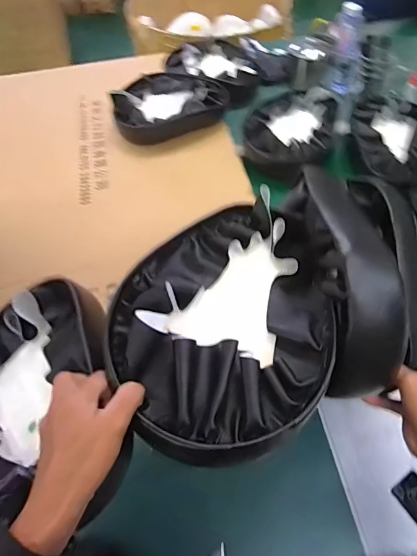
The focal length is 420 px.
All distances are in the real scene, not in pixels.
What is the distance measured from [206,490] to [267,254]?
36.9 cm

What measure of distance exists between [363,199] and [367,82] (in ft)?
2.394

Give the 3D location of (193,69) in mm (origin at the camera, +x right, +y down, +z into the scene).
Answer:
(-38, -586, 1110)

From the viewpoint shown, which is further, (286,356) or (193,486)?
(193,486)

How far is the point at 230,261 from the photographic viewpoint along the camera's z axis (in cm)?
48.1

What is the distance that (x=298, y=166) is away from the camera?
89.3 cm

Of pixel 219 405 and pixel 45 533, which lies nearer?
pixel 45 533

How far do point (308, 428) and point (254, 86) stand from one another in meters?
0.866

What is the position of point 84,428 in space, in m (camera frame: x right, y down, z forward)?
(-0.091, 0.112, 0.354)

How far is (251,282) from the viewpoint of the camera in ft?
1.537

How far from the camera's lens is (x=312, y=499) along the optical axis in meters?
0.612

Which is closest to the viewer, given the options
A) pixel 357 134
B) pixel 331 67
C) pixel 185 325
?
pixel 185 325

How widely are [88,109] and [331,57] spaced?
0.689m

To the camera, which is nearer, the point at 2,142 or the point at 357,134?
the point at 357,134

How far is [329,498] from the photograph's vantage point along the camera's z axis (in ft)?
1.979

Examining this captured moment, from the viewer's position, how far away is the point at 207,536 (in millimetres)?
626

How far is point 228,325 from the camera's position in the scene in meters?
0.435

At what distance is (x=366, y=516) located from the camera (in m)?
0.571

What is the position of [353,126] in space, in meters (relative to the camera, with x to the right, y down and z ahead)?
(0.353, -0.370, 0.931)

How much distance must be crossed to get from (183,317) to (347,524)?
385mm

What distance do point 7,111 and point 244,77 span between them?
632 mm

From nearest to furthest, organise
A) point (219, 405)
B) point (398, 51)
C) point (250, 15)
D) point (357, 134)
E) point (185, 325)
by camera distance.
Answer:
1. point (219, 405)
2. point (185, 325)
3. point (357, 134)
4. point (398, 51)
5. point (250, 15)

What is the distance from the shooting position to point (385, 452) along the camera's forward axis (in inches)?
22.60
